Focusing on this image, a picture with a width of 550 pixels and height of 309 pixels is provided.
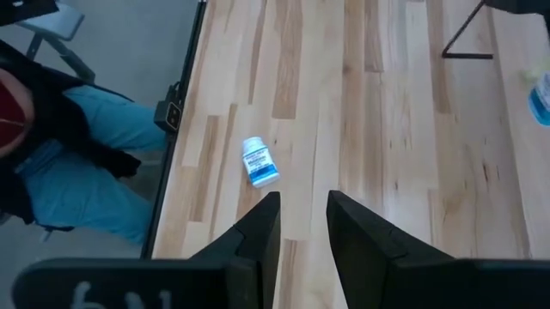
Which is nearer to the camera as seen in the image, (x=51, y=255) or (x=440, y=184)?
(x=440, y=184)

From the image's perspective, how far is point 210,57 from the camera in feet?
2.017

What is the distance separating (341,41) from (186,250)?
20.54 inches

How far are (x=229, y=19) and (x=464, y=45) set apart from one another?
51.1 cm

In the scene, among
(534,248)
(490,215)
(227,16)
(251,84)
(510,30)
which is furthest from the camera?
(227,16)

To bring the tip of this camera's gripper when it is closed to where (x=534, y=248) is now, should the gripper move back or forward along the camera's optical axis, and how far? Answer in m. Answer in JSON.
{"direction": "forward", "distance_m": 0.202}

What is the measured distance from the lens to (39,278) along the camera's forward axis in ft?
0.115

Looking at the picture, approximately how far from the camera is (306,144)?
0.531 meters

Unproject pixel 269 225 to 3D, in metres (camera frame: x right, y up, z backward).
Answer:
(-0.003, -0.019, -0.075)

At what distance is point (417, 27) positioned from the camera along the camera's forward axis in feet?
1.948

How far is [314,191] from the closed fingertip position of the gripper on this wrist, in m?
0.398

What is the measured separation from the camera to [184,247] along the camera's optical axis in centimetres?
49.0

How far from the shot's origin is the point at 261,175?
480 mm

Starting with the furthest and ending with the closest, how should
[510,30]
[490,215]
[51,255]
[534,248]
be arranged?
[51,255], [490,215], [510,30], [534,248]

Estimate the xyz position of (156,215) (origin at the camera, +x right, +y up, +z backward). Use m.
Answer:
(-0.228, -0.111, -0.513)

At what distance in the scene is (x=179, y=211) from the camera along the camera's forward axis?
51.1 centimetres

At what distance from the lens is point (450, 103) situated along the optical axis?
20.93 inches

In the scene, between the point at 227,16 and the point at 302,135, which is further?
the point at 227,16

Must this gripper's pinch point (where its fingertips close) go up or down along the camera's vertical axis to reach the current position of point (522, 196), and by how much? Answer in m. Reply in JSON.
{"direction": "down", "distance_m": 0.031}

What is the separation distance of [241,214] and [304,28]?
42.4 cm

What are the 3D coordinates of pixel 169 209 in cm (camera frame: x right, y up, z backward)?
(-20.4, -9.8, -51.4)

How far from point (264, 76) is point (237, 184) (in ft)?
0.769

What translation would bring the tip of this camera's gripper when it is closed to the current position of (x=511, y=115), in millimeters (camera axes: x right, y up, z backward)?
(295, 72, -254)

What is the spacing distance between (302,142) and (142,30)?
1.475 m

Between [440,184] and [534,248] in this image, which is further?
[440,184]

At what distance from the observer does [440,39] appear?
57.9 centimetres

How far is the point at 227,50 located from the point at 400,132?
40.5 cm
